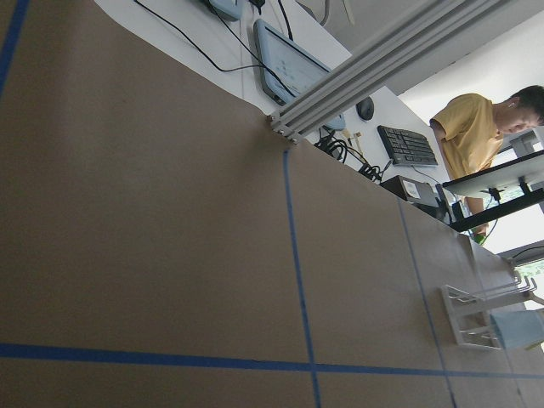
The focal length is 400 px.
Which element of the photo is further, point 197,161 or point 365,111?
point 365,111

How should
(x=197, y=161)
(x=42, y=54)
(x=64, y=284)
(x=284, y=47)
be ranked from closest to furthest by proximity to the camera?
(x=64, y=284) → (x=42, y=54) → (x=197, y=161) → (x=284, y=47)

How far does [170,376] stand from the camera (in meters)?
0.381

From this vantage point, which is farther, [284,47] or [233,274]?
[284,47]

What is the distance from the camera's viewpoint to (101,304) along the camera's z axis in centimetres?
36.2

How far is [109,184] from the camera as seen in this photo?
41.5 cm

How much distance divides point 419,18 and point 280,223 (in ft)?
1.088

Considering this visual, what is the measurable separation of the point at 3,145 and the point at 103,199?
0.319 feet

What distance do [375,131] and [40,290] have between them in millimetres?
1167

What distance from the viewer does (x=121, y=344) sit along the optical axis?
0.360 meters

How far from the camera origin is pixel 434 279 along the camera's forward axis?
3.030 feet

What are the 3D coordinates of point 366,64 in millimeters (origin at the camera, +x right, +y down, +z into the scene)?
(133, -200, 556)

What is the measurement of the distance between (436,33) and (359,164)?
620 mm

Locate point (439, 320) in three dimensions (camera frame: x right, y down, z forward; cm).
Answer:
(35.8, 24.5, 85.0)

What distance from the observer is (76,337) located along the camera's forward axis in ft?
1.104

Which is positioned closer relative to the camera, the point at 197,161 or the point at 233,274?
the point at 233,274

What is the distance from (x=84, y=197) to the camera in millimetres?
390

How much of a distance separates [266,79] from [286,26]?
32.5 cm

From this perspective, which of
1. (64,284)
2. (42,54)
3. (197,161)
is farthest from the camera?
(197,161)

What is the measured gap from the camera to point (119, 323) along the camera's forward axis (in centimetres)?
36.6

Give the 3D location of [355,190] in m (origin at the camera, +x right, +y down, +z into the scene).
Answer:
(0.171, -0.032, 0.814)

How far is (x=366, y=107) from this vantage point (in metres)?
1.266

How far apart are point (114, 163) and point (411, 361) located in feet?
1.960
